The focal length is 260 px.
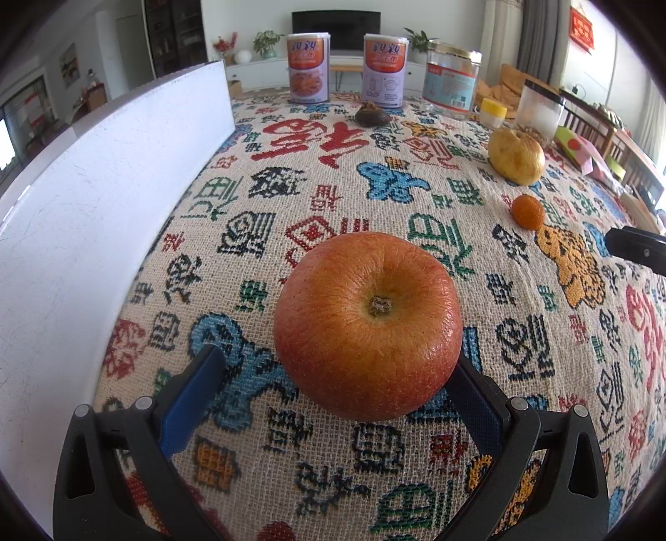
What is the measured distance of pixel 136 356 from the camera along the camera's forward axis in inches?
4.23

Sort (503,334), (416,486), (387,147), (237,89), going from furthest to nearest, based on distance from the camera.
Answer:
(237,89)
(387,147)
(503,334)
(416,486)

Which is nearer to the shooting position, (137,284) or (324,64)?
(137,284)

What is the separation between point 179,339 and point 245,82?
2931mm

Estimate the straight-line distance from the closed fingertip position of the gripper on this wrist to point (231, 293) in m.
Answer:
0.059

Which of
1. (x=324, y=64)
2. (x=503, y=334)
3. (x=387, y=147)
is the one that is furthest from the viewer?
(x=324, y=64)

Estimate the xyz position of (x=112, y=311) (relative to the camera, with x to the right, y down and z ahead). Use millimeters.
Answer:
(-132, 22, 114)

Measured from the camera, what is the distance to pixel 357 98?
35.5 centimetres

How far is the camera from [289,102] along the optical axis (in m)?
0.344

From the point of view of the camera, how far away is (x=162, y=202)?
0.161 meters

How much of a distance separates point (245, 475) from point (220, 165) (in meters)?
0.247

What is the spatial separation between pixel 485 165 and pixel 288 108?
0.278 m

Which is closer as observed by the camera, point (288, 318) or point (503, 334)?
point (288, 318)

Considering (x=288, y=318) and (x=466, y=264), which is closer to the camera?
(x=288, y=318)

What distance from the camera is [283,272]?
5.53 inches

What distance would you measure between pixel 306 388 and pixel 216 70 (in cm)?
30.4

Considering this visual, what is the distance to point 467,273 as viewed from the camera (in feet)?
0.459

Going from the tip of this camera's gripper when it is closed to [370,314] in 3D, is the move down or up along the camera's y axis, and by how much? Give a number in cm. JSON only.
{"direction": "up", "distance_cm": 2.3}

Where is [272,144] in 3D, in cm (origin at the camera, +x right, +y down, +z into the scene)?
(-6.0, -13.6, 23.7)

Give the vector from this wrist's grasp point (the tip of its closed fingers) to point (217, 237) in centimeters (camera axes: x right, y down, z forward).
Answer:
(-7.5, -6.0, 2.8)

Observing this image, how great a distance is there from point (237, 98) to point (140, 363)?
0.495 metres

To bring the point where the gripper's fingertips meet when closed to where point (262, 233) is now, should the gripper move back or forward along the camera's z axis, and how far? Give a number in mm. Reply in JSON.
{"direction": "forward", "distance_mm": 28}

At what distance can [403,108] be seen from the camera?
1.065 feet

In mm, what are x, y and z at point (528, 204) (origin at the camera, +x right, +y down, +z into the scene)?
(158, -57, 154)

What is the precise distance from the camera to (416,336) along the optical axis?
70mm

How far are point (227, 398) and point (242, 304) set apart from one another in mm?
50

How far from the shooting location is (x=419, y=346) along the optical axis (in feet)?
0.225
